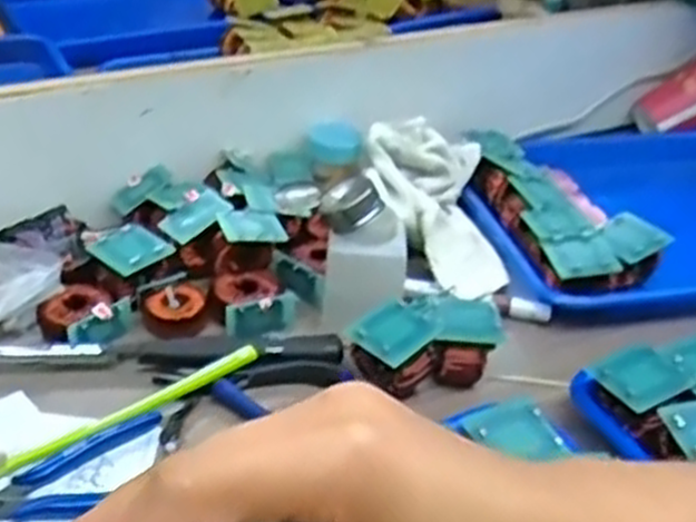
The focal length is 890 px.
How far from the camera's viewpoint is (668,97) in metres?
1.006

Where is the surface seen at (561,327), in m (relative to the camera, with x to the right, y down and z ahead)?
(0.160, 0.050, 0.680)

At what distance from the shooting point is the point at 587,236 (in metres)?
0.699

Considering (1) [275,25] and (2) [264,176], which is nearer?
(2) [264,176]

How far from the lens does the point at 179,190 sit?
2.273 ft

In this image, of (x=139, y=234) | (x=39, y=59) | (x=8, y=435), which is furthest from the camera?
(x=39, y=59)

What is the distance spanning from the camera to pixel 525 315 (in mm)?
676

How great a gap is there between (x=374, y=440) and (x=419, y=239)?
20.17 inches

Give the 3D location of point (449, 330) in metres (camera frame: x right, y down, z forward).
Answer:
(0.065, 0.045, 0.580)

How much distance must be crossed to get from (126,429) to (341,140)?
0.334 meters

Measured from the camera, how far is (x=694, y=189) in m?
0.984

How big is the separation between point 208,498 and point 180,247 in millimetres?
481

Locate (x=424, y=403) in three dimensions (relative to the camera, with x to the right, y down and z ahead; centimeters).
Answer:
(5.2, 9.8, 61.5)

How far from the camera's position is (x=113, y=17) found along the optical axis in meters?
1.300

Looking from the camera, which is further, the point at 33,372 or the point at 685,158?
the point at 685,158

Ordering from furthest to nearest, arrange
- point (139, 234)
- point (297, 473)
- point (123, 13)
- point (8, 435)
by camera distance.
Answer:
point (123, 13), point (139, 234), point (8, 435), point (297, 473)

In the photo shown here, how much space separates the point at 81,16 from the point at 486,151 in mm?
736

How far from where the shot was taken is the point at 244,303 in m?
0.622

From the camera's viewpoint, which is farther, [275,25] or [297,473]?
[275,25]

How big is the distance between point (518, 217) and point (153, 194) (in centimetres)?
29.7

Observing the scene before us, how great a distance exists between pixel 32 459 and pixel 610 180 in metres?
0.734

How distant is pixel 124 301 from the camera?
618 mm

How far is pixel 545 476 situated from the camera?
23.5 cm
